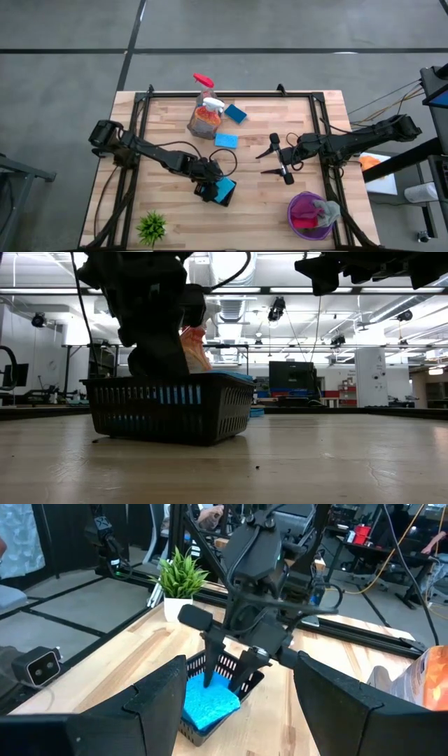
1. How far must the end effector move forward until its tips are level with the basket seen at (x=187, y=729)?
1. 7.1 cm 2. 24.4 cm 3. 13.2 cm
3
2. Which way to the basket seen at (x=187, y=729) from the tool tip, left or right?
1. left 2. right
1
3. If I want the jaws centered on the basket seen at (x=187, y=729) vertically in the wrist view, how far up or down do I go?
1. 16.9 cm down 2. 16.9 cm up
1
